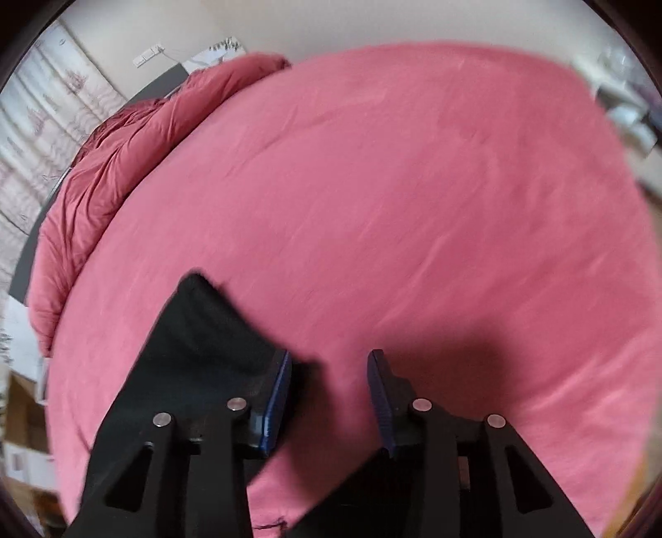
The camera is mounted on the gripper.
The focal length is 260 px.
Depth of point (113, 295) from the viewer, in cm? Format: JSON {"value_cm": 31.4}
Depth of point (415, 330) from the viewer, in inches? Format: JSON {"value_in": 5.2}
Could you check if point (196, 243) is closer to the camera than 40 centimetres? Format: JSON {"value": true}
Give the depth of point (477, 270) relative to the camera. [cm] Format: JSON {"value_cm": 13.4}
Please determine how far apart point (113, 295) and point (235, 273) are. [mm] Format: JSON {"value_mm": 305}
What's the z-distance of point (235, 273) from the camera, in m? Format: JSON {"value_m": 0.205}
